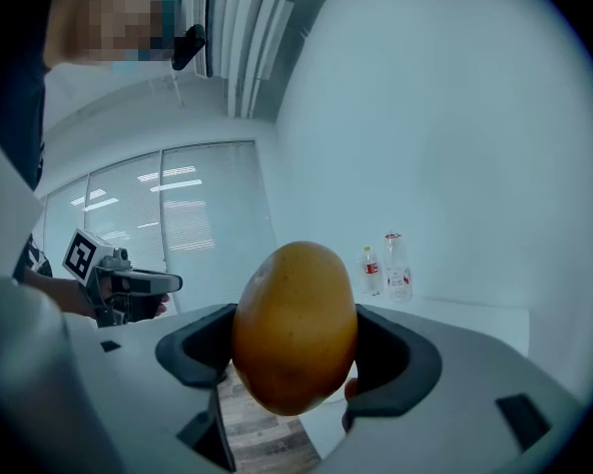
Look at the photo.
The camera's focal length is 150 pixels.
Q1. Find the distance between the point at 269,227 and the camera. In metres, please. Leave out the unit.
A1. 1.59

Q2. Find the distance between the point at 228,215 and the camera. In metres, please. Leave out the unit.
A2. 1.46

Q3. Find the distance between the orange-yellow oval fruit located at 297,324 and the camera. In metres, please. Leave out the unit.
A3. 0.07

